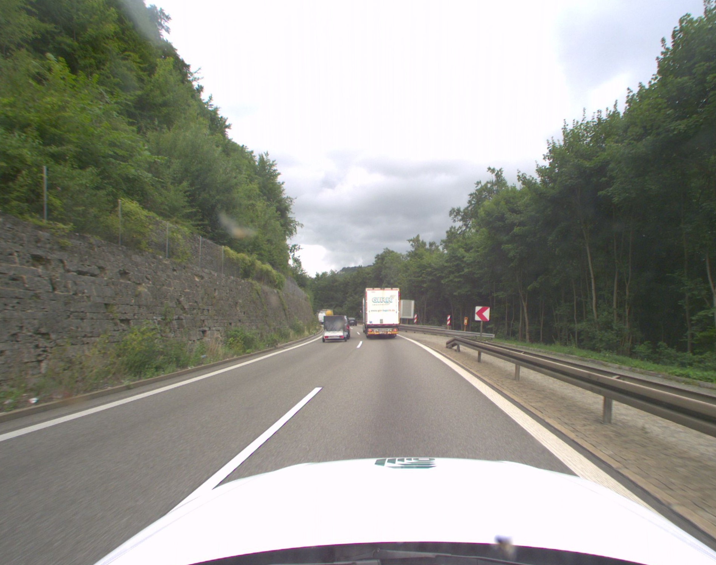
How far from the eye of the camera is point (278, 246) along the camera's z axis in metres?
38.4

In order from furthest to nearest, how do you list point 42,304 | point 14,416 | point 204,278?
point 204,278
point 42,304
point 14,416

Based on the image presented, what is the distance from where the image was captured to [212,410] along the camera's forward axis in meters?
6.52

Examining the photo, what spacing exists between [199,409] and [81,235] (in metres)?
6.94

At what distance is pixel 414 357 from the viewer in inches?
554

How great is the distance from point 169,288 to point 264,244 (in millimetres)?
21625

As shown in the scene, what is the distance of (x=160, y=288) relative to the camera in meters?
13.4

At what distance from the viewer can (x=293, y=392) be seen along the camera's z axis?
785cm

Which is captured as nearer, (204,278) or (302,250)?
(204,278)

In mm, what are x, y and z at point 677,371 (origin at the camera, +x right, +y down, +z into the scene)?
(11264, 3053, 11446)

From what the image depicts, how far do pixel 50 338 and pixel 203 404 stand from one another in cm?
435

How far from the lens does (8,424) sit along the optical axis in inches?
245

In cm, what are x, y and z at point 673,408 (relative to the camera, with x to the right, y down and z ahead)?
(339, 133, 347)

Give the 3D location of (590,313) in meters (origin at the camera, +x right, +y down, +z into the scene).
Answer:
(14.57, 1.88, 21.33)

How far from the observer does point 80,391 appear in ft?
27.2

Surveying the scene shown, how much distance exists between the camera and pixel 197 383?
9762mm

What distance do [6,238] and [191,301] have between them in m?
6.81

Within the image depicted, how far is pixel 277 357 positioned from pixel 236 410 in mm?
9416

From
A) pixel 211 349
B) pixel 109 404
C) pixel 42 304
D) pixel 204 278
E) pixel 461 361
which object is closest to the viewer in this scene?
pixel 109 404

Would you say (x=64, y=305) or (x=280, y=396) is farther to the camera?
(x=64, y=305)

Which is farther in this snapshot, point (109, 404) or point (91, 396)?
point (91, 396)

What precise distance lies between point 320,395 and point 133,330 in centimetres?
639

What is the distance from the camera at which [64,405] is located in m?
7.44
